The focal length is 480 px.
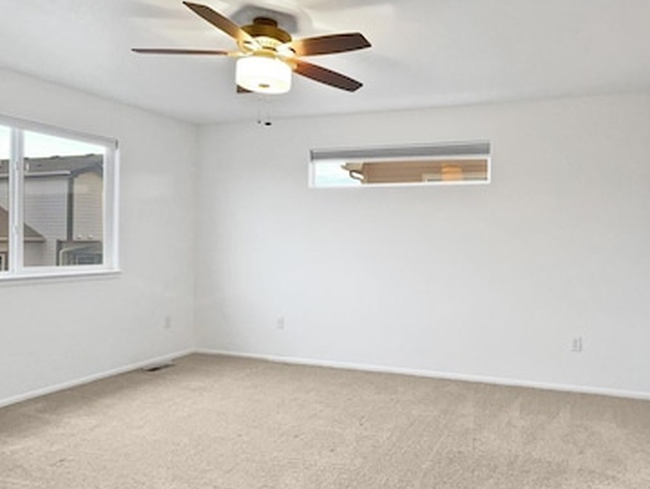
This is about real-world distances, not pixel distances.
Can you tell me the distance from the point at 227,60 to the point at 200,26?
565 millimetres

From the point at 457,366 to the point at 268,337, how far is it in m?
2.00

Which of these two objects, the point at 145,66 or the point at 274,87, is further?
the point at 145,66

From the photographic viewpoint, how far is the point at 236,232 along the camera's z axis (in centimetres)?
534

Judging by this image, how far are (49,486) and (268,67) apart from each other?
2.37 metres

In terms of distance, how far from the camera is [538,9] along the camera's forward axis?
228 centimetres

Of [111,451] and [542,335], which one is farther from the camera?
[542,335]

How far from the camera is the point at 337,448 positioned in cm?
290

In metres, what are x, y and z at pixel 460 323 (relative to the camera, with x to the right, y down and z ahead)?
(1.25, 0.71, 4.13)

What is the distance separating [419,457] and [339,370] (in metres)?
1.97

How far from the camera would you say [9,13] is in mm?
2942

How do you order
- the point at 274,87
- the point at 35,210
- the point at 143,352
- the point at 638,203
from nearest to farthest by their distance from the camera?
the point at 274,87, the point at 638,203, the point at 35,210, the point at 143,352

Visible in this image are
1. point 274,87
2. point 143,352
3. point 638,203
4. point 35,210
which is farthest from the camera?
point 143,352

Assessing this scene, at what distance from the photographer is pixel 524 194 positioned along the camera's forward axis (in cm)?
386

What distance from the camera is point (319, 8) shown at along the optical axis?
8.13 feet

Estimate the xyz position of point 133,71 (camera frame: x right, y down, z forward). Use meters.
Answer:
(-1.33, -1.26, 3.79)

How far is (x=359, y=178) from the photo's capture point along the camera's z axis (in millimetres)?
4666

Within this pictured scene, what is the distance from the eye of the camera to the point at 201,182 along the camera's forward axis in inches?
218

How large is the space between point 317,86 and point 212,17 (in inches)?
69.6

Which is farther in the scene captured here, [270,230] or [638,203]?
[270,230]

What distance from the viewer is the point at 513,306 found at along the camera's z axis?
12.8 ft

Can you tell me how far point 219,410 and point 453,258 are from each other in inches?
87.9

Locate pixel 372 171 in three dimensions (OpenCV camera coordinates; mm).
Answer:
(501, -718, 4617)
